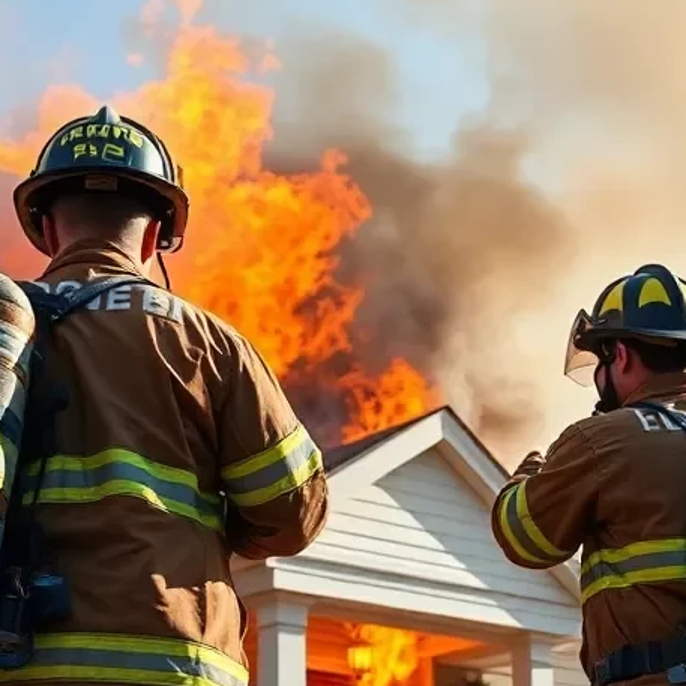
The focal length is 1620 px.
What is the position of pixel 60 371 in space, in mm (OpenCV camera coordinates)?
(-544, 55, 3123)

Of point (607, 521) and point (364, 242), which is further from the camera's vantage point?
point (364, 242)

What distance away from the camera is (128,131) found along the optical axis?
3.47m

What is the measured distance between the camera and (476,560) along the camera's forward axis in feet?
46.0

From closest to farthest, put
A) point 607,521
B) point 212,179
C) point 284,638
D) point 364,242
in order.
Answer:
point 607,521, point 284,638, point 212,179, point 364,242

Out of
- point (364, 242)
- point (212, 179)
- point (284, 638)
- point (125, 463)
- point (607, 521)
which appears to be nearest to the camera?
point (125, 463)

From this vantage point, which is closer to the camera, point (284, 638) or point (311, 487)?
point (311, 487)

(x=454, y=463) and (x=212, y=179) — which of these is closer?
(x=454, y=463)

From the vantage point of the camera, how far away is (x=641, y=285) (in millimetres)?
4270

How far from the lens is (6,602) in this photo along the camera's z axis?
2.83 m

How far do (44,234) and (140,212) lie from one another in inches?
9.7

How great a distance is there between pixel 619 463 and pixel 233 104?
14640 mm

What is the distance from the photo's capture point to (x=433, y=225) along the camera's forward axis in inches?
881

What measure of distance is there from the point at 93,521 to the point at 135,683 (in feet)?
1.07

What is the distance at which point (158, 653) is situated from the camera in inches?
113

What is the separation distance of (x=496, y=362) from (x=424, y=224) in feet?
7.92

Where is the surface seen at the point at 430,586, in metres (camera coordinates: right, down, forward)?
(0.73, 2.05, 13.56)

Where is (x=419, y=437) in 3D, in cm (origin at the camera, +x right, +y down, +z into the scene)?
(66, 82, 1393)

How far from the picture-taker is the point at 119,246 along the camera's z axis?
11.3ft

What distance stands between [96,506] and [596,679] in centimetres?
146

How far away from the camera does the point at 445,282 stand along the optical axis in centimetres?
2182

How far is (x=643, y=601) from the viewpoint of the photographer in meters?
3.81

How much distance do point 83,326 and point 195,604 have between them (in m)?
0.59
